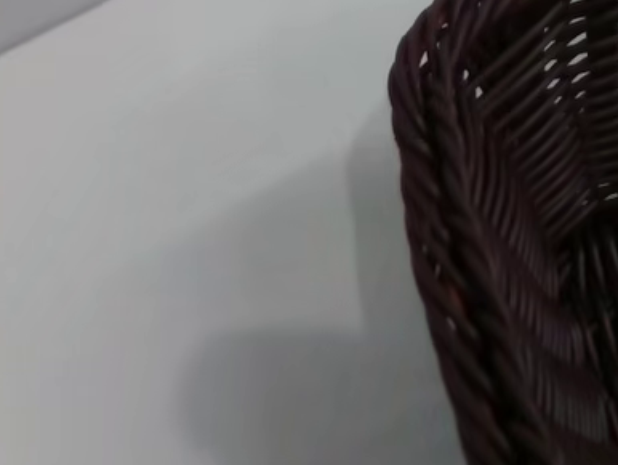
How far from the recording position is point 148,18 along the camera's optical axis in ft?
1.574

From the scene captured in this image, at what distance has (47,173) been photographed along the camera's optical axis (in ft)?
1.481

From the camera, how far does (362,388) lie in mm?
391

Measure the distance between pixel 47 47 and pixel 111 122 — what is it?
0.194 ft

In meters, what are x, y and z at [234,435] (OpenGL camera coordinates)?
(-0.030, -0.081, -0.389)

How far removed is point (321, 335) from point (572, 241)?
0.367 ft

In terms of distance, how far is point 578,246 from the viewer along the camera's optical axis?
1.339ft

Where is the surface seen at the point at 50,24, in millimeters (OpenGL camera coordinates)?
(-129, 103, -485)

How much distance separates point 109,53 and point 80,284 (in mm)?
121

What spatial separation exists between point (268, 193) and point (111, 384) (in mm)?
106

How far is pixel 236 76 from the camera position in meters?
0.457

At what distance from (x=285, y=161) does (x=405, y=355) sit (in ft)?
0.340

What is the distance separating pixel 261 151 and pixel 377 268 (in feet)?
0.254

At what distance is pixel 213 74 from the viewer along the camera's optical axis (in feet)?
1.508

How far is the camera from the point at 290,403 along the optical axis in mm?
393

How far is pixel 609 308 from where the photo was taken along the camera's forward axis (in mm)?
396

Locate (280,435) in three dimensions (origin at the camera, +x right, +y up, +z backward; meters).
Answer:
(-0.011, -0.080, -0.387)

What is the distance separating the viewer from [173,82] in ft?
1.515
